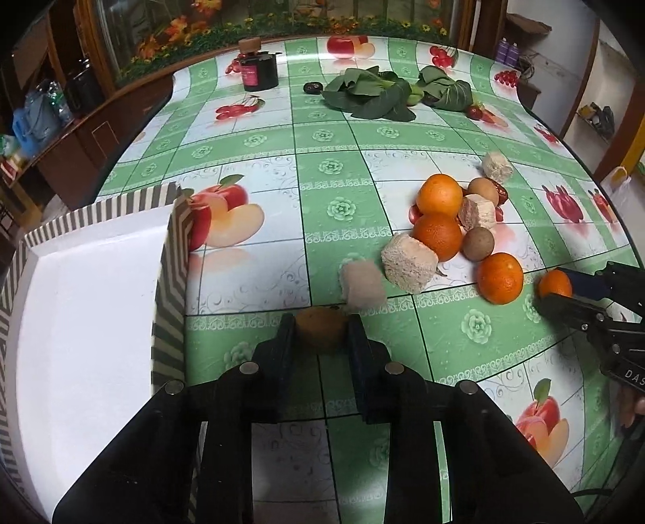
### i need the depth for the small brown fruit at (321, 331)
0.108 m.

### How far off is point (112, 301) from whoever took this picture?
0.127 m.

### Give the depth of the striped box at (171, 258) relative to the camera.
0.126 m.

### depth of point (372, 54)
0.340 m.

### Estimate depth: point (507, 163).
0.167 m.

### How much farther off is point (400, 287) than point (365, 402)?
0.070 m.

